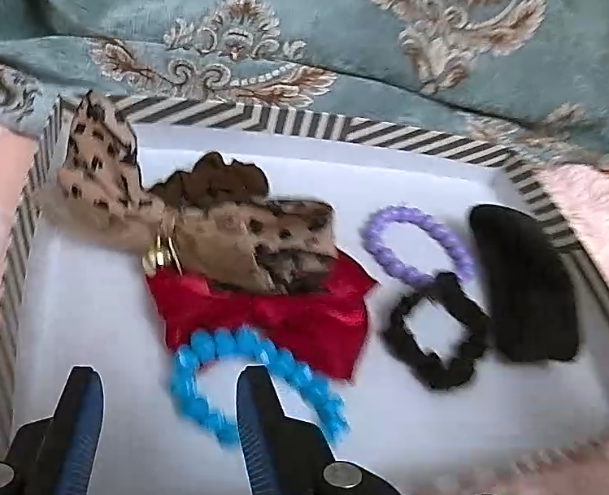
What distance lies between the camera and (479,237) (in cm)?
30.3

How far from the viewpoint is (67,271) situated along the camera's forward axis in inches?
8.13

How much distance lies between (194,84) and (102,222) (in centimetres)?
17.0

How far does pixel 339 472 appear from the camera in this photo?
0.264 feet

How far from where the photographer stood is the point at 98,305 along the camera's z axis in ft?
0.658

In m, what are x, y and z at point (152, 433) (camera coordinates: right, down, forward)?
(-0.054, 0.069, 0.170)

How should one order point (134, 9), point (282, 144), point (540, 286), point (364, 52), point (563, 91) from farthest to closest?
1. point (563, 91)
2. point (364, 52)
3. point (134, 9)
4. point (282, 144)
5. point (540, 286)

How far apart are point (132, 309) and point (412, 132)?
22.4 cm

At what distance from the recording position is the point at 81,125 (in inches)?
8.52

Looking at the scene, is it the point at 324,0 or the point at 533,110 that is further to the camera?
the point at 533,110

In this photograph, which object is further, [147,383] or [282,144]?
[282,144]

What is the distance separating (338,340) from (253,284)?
1.75 inches

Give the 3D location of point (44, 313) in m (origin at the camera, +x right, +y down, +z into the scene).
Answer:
(-0.107, 0.028, 0.187)

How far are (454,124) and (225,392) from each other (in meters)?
0.326

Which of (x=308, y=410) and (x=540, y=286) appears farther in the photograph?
(x=540, y=286)

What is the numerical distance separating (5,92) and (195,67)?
138 millimetres

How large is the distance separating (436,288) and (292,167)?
0.123 meters

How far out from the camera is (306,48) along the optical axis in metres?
0.371

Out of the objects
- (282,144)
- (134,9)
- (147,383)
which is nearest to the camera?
(147,383)

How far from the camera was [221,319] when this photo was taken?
0.659ft

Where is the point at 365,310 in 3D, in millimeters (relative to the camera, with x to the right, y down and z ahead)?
(29, 29, 228)

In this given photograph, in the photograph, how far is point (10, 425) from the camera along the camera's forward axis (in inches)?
5.20

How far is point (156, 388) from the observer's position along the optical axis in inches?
7.24
